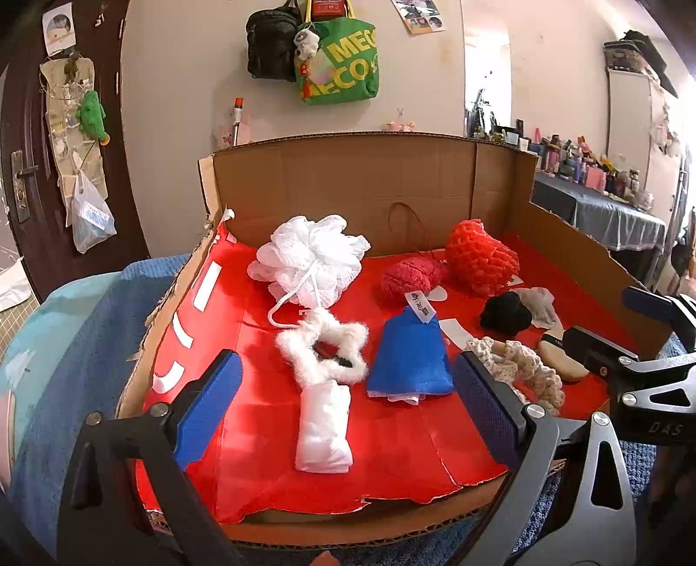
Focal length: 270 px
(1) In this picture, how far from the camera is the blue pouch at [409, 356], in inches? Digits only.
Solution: 6.3
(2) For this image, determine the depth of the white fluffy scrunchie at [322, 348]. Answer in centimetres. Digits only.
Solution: 18.0
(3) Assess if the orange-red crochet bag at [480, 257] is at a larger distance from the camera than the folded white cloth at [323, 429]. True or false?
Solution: true
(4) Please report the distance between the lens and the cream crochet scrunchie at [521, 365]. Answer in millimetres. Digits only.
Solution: 134
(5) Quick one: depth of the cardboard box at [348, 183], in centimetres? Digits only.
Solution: 25.6
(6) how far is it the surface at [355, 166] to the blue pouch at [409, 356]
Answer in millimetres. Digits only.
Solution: 183
